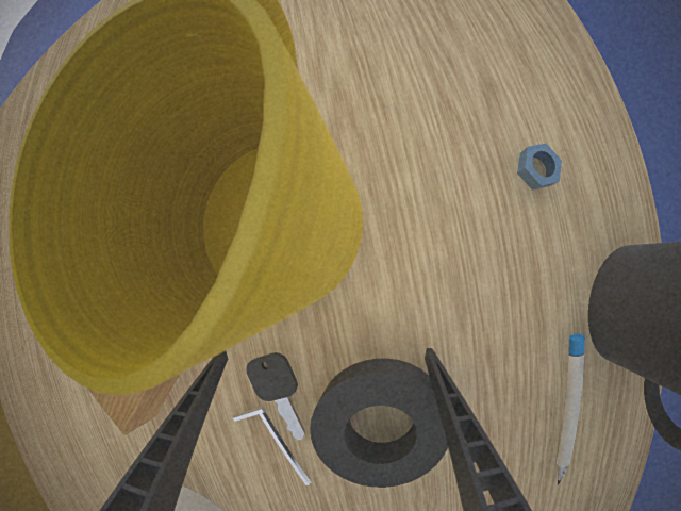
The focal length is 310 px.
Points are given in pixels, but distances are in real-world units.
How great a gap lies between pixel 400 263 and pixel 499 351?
0.065 meters

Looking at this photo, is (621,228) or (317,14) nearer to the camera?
(621,228)

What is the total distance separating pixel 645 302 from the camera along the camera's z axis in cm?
7.8

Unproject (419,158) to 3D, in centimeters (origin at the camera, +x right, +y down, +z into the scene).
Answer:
(3.7, -4.5, 13.5)

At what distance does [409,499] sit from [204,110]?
21.4 centimetres

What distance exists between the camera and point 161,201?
0.114 meters

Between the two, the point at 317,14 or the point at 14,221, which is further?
the point at 317,14

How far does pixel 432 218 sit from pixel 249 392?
127mm

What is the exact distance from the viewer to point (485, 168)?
13.0 cm

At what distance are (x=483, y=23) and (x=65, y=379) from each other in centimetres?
40.9

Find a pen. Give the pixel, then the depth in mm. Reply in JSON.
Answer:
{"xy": [571, 402], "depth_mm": 113}

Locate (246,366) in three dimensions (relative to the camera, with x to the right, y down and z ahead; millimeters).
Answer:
(-49, 58, 147)

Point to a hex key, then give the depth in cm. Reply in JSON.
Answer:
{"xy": [277, 437], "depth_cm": 14.1}

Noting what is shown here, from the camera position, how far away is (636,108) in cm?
70.4

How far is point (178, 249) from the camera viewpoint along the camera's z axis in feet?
0.408

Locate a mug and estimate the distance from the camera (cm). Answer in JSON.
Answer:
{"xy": [175, 193], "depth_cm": 12.1}

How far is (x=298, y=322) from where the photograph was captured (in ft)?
0.470

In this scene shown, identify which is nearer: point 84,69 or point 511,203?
point 84,69

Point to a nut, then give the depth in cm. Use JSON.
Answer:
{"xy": [546, 160], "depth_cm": 12.1}

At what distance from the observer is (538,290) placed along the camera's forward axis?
12.5 centimetres

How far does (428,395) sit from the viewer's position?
0.375 ft
